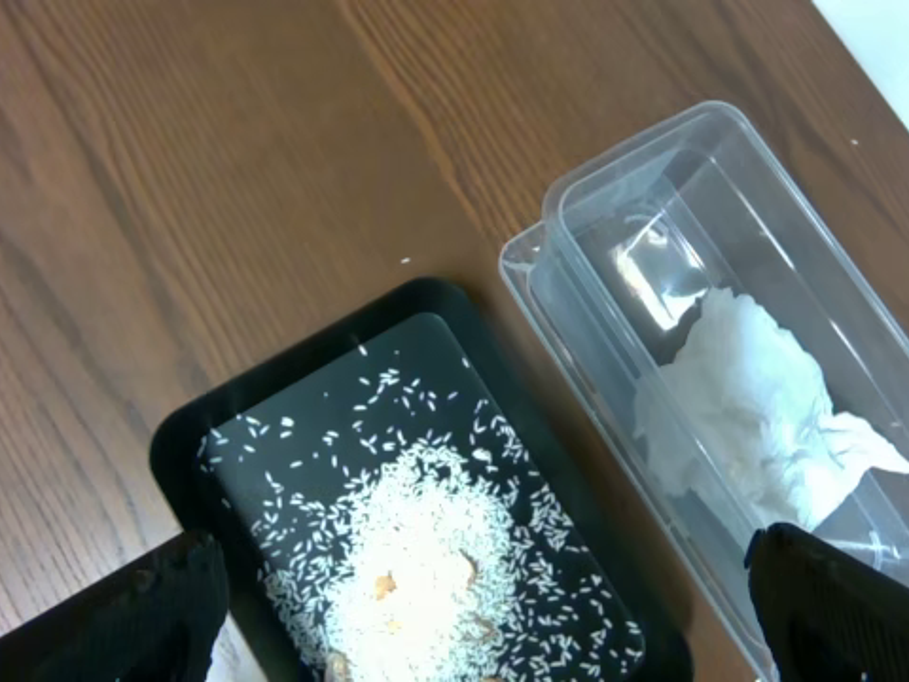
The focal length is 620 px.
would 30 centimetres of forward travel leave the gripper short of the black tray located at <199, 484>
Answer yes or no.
no
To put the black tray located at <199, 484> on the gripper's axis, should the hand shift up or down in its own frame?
down
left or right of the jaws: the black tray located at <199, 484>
left
